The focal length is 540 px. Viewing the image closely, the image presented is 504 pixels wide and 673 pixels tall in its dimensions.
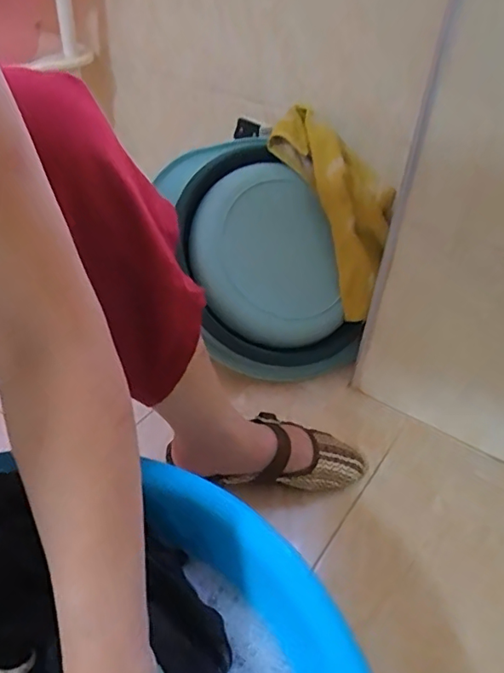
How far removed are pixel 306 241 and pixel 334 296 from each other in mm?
94

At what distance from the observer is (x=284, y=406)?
0.79 metres

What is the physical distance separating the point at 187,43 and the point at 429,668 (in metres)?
0.99

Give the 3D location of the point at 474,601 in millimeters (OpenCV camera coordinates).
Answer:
(240, 285, 585)

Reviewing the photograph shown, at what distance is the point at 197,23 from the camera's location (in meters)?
0.94

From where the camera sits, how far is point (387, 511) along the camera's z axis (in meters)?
0.66

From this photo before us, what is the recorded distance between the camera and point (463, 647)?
1.802ft

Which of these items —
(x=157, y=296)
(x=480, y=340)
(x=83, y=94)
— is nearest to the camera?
(x=83, y=94)

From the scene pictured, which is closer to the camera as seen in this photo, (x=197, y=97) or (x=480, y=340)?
(x=480, y=340)

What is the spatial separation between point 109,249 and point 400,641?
1.566ft

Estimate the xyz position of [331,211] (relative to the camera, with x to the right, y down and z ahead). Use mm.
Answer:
(120, -188, 820)

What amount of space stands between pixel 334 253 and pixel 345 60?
11.56 inches

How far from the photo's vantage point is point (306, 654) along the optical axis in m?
0.41

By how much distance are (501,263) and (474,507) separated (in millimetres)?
301

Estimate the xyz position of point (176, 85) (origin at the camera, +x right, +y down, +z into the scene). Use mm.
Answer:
(-141, -468, 1016)

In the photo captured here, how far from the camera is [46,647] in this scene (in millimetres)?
367

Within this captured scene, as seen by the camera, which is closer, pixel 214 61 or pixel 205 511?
pixel 205 511

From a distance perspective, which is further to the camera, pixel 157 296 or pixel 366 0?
pixel 366 0

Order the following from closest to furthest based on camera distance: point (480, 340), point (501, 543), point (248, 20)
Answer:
1. point (501, 543)
2. point (480, 340)
3. point (248, 20)

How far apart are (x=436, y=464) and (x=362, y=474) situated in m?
0.12

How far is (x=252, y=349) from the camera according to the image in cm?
78.8

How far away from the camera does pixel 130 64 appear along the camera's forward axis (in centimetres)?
103.3

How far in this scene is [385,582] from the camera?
1.957ft
